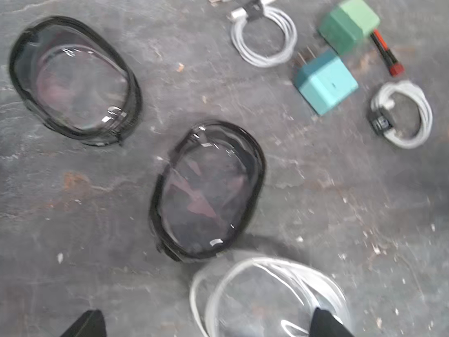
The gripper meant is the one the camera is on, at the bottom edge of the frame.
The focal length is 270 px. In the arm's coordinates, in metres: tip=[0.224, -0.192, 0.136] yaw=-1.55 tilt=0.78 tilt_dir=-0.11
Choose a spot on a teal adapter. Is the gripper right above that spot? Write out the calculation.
Teal adapter: pixel (326, 82)
Spot straight below the gripper: (183, 290)
Gap right in the image ≈ 0.129 m
Gap up in the image ≈ 0.168 m
Image right, in the arm's axes = (cos(yaw), sin(yaw)) = (cos(-1.55), sin(-1.55)) = (0.021, -1.000)
Image up, in the arm's axes = (-sin(yaw), cos(yaw)) = (1.000, 0.021)
Move = gap right × image right + gap up × image up = 0.129 × (0.021, -1.000) + 0.168 × (1.000, 0.021) = (0.171, -0.125) m
Target = tip + move = (0.224, -0.192) + (0.171, -0.125) = (0.395, -0.317) m
Distance to move = √(0.171² + (-0.125)²) = 0.212 m
Lined up (within 0.02 m)? 0.212 ≥ 0.02, so no
